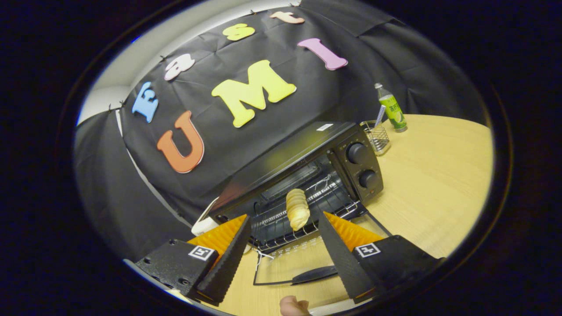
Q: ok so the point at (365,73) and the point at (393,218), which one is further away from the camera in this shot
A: It's the point at (365,73).
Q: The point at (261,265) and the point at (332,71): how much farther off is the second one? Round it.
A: About 29 centimeters.
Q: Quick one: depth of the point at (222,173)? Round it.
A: Estimated at 63 centimeters.
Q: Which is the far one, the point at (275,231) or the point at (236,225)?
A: Farther: the point at (275,231)
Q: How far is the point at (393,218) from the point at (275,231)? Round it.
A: Estimated: 26 centimeters.
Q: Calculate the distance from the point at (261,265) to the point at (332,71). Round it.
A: About 92 centimeters apart.
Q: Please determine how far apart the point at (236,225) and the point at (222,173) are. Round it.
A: Around 57 centimeters, point to point.
